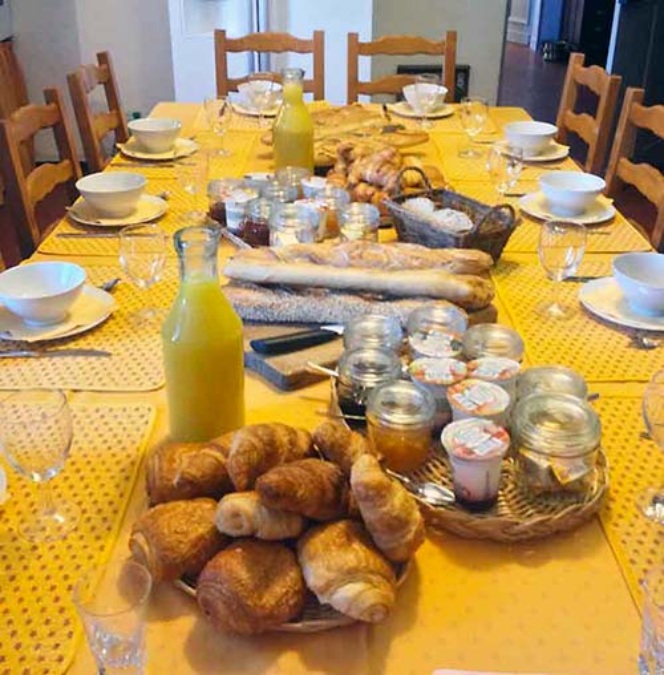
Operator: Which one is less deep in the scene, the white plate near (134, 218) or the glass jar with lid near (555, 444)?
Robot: glass jar with lid
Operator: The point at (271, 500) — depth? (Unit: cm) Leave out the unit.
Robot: 135
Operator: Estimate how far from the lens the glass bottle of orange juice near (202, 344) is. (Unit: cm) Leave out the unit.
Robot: 156
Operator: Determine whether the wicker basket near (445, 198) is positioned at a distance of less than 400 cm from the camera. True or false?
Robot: true
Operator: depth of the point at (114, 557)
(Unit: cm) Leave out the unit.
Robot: 145
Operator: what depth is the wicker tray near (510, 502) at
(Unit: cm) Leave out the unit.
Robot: 151
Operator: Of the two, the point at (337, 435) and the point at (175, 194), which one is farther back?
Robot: point at (175, 194)
